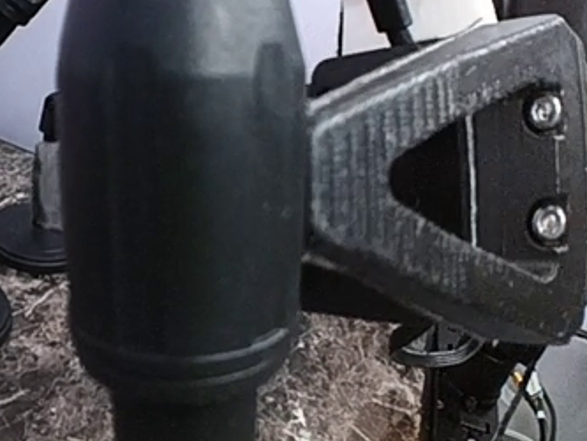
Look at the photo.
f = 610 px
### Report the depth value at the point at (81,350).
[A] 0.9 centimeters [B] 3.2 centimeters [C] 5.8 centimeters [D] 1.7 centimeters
C

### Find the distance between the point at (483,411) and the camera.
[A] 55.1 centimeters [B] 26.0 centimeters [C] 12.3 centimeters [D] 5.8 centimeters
A

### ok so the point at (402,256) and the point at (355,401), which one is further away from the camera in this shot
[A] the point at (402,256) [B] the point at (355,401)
B

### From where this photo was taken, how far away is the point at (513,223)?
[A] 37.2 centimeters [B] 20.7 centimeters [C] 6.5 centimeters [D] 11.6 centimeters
D

